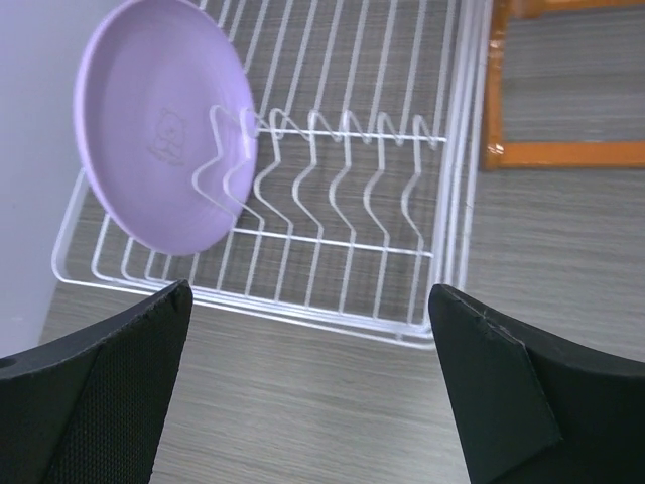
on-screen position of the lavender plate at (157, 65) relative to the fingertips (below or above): Above.
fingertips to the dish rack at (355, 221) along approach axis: 7 inches.
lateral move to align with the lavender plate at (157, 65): 5 inches left.
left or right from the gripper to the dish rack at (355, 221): Right.
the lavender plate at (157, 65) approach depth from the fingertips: 8 inches.
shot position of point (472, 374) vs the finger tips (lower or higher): Lower.
